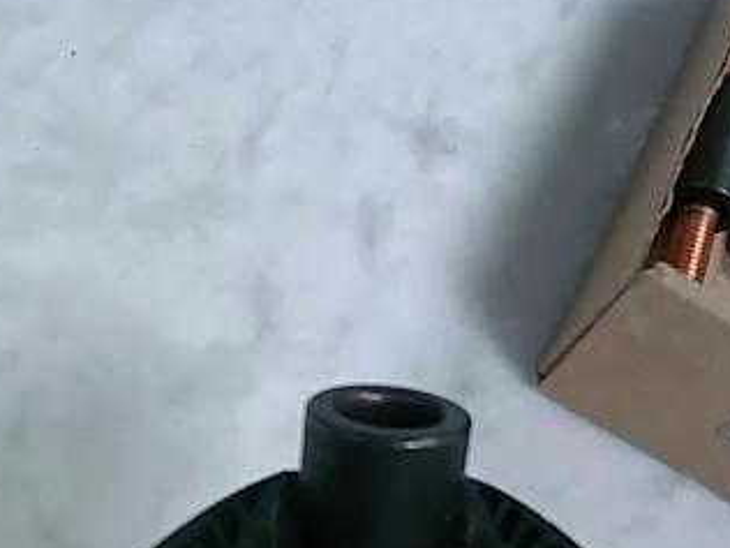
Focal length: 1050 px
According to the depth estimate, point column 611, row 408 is 21.2 centimetres from the camera.
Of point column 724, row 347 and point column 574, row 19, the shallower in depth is point column 724, row 347.
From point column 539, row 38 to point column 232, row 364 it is 12.3 centimetres.
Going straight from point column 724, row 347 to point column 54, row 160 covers 14.7 centimetres.
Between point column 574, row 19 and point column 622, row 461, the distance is 12.3 centimetres.
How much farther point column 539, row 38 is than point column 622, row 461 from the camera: 5.6 centimetres.
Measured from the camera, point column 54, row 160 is 23.5 centimetres away.
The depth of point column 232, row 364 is 21.8 centimetres.
